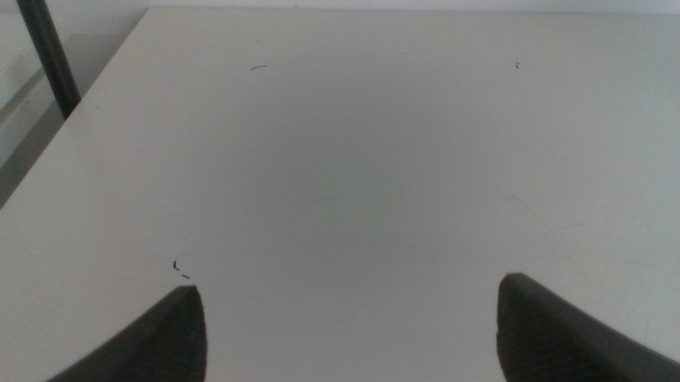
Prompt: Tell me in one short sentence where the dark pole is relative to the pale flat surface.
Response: The dark pole is next to the far left edge of the pale surface.

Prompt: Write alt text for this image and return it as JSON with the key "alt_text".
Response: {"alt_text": "Gripper's view of a nearly empty pale tabletop with a few small dark marks"}

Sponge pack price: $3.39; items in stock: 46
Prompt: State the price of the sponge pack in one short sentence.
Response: The sponge pack costs $3.39.

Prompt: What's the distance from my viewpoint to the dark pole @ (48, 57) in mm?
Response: 386

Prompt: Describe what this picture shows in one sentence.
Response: A mostly bare, pale grey surface with a few small dark marks is seen from above, with two dark gripper fingers at the bottom and a dark pole at the upper left.

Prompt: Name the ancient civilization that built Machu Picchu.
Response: The Inca

